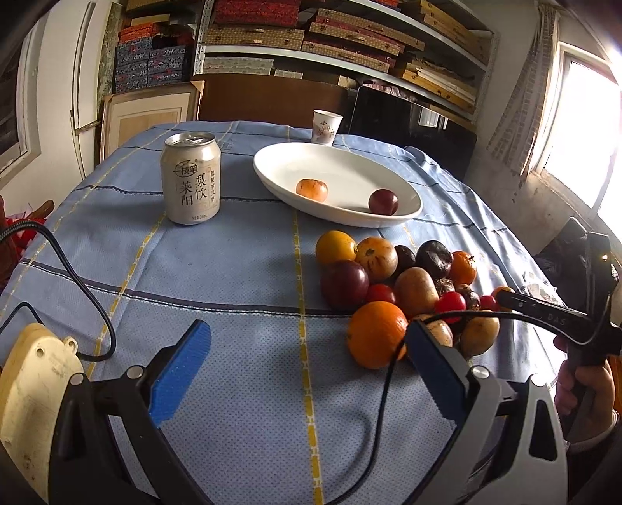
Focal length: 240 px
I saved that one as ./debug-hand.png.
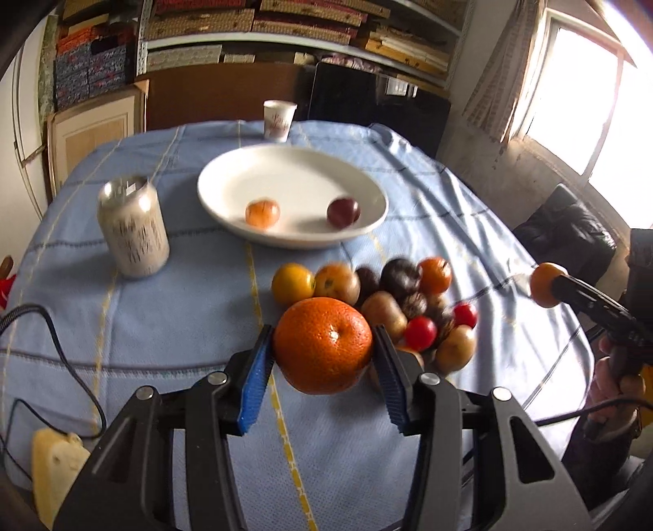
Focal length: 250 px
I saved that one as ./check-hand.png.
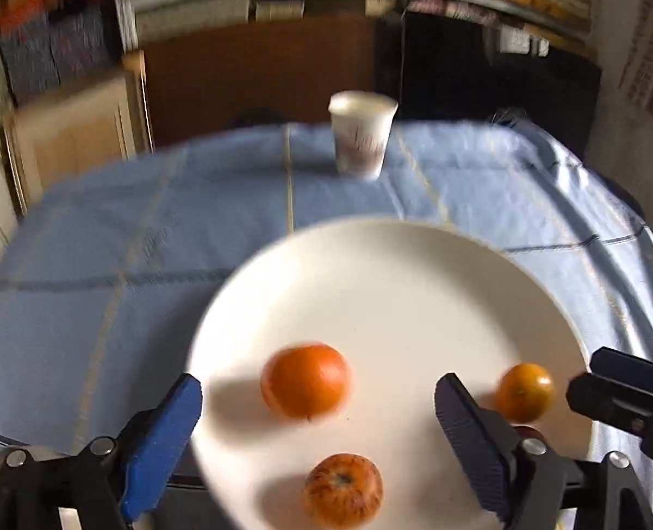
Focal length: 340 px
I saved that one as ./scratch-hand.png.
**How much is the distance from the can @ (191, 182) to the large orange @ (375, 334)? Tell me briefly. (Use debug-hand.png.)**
Approximately 20.5cm.

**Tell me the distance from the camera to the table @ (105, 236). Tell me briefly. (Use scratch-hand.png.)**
About 31.0cm.

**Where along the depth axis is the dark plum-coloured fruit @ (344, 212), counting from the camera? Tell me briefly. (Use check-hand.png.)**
Somewhere near 28.7cm.

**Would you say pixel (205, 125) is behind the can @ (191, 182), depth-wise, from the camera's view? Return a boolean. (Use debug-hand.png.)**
true

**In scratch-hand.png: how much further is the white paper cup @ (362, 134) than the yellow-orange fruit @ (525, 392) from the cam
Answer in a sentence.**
I'd say 18.0cm.

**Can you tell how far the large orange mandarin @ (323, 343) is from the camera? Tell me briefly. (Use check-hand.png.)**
Somewhere near 10.2cm.

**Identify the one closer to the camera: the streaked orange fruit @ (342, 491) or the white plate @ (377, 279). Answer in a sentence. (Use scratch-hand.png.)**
The streaked orange fruit sits closer.

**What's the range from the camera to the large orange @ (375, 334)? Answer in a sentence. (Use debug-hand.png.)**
The depth is 14.2cm.

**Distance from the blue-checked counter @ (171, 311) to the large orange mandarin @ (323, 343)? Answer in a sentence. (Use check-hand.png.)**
It comes to 16.7cm.

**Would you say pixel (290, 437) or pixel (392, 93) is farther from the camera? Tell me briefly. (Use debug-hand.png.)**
pixel (392, 93)

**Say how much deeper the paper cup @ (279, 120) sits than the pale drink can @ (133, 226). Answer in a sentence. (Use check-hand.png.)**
The paper cup @ (279, 120) is 29.4cm farther back.

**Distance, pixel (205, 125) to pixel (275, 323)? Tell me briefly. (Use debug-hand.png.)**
Roughly 60.6cm in a straight line.

